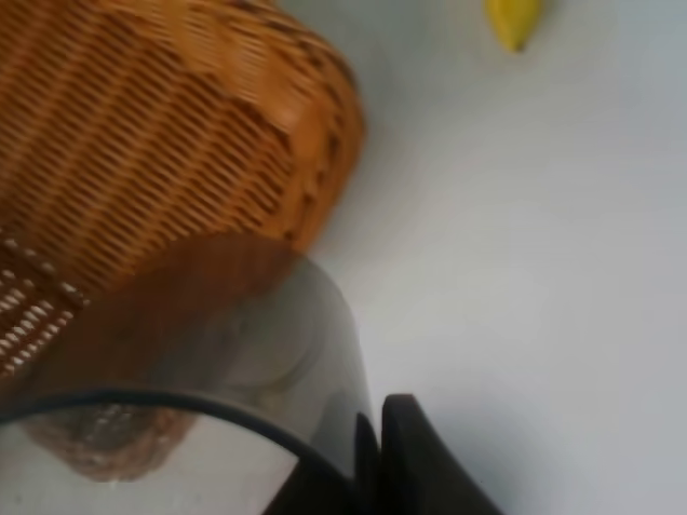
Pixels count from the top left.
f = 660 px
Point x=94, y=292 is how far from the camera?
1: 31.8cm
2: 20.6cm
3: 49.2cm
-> 1
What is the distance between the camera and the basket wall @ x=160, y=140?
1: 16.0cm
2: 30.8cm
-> 2
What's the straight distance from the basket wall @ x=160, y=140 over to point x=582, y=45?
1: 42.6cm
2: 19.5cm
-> 2
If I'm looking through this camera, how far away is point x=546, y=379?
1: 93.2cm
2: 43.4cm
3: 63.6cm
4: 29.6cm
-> 4
